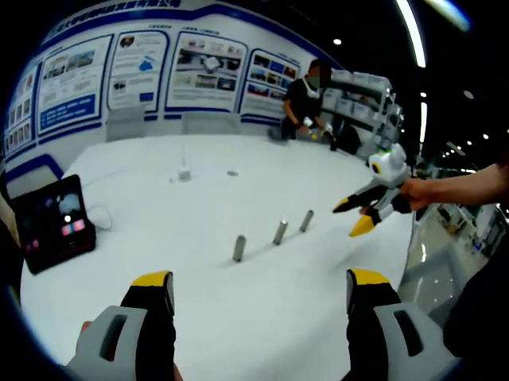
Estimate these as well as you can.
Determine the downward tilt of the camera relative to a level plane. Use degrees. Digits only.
29
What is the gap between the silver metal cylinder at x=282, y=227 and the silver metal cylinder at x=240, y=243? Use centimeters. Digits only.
8.1
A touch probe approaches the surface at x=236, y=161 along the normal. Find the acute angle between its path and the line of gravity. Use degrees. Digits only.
0
